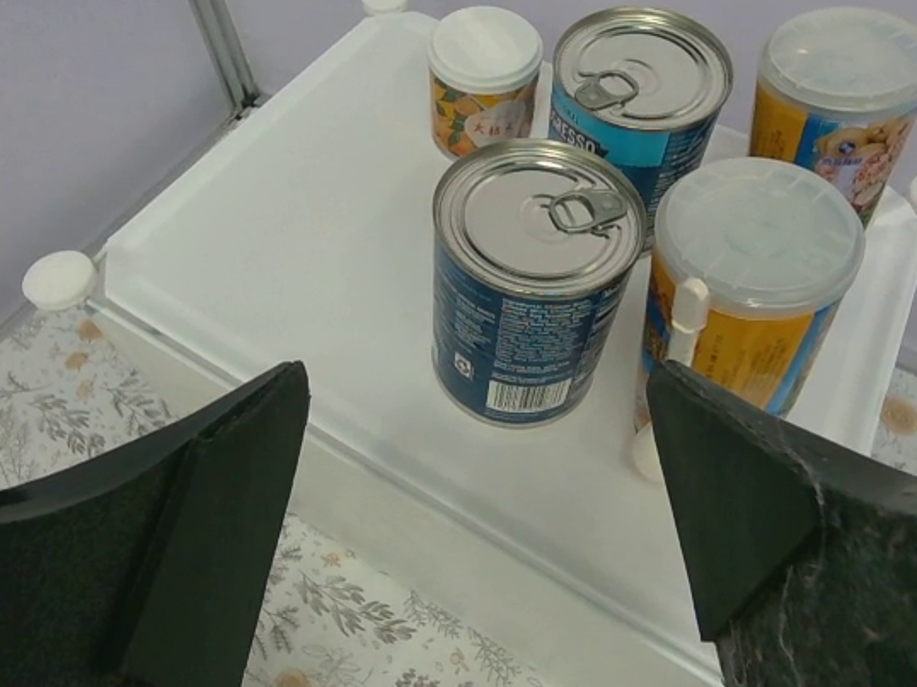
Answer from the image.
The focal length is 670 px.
[INFO] the blue-labelled can L-R distance from jaws: 2.1 centimetres right
[INFO] distance from fingertips to the small orange jar: 25.4 centimetres
[INFO] axial distance tip to the blue-labelled can: 7.7 centimetres
